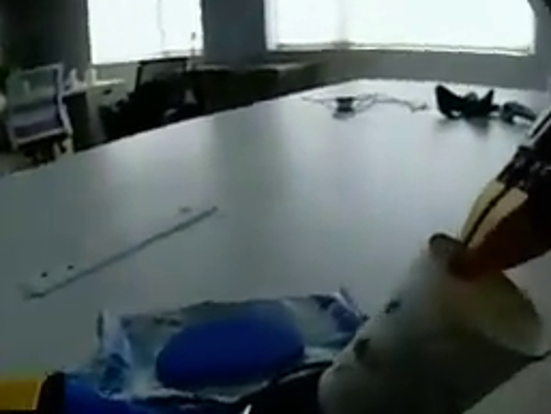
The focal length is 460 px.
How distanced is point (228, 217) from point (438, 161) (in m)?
0.407

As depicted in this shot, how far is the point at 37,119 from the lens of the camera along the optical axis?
2926 millimetres

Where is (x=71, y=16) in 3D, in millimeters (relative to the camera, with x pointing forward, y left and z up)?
(4195, 2205, 2001)

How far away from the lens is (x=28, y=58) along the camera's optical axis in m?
4.988

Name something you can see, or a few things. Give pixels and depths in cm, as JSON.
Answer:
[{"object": "white table", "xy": [275, 191], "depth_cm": 69.9}, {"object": "white paper cup", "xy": [425, 352], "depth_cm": 16.2}, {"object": "thin pale strip", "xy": [116, 249], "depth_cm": 54.4}]

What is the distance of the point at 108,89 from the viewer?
311.9cm

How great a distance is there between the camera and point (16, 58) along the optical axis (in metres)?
5.135

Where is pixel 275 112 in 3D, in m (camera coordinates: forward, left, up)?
(1.340, 0.000, 0.282)

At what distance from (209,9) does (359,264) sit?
3.149 metres

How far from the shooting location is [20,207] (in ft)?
2.348

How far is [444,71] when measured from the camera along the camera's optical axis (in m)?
2.293

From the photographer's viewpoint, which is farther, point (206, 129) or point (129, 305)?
point (206, 129)

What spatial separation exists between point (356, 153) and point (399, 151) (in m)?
0.085

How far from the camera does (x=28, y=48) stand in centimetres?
496.3

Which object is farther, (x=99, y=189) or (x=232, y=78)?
(x=232, y=78)

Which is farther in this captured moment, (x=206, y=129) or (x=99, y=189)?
(x=206, y=129)

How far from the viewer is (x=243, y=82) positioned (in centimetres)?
272.9

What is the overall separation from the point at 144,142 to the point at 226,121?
0.264 m
